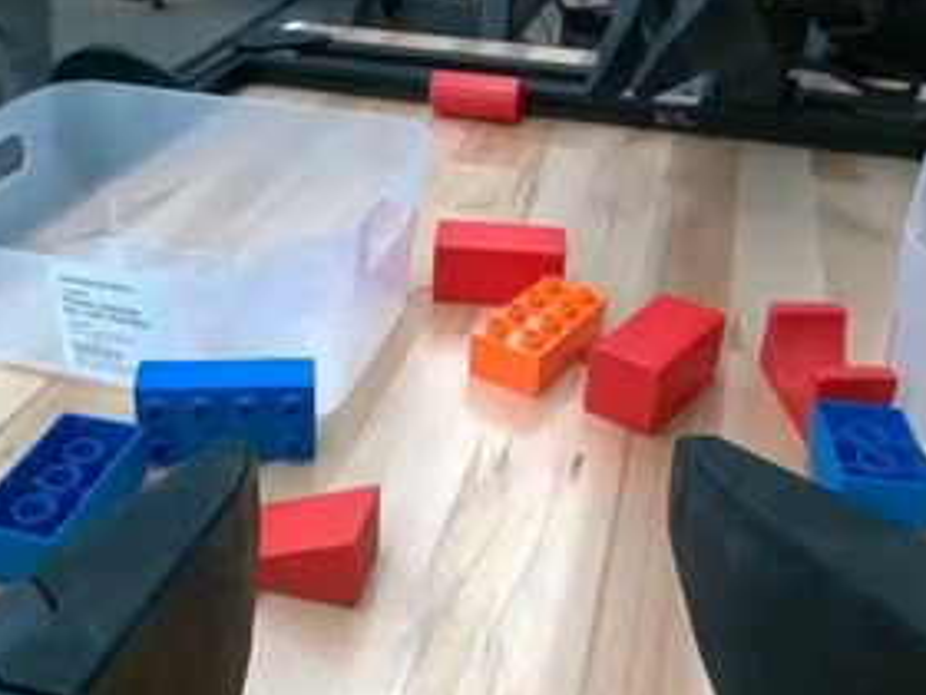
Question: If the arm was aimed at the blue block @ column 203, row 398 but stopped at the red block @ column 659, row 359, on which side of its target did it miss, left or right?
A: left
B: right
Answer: B: right

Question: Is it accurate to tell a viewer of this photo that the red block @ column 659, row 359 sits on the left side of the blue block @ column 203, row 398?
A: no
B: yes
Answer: A: no

